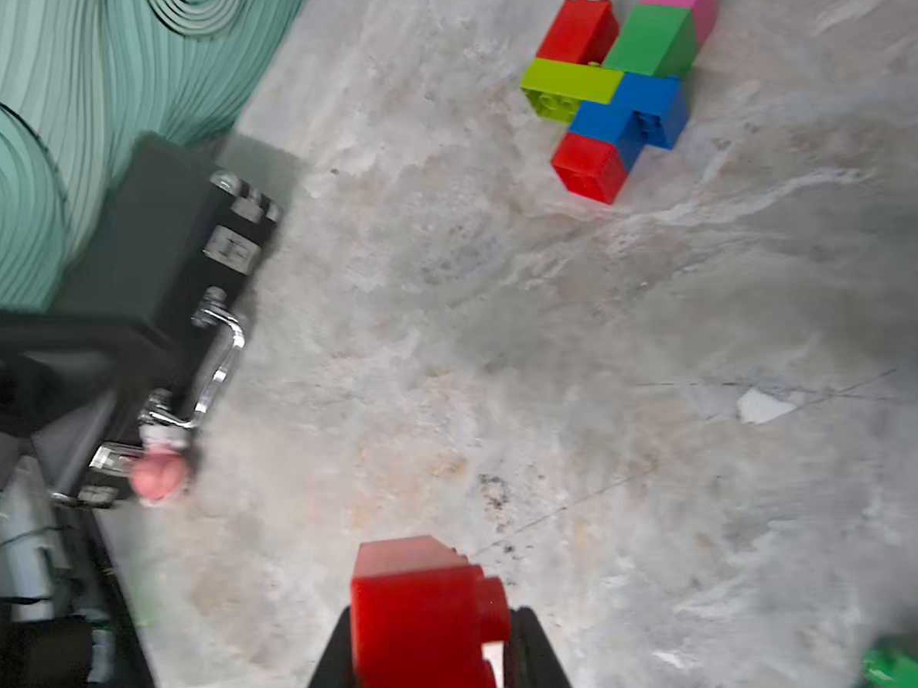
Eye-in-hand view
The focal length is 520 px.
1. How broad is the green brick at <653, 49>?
About 4.2 centimetres.
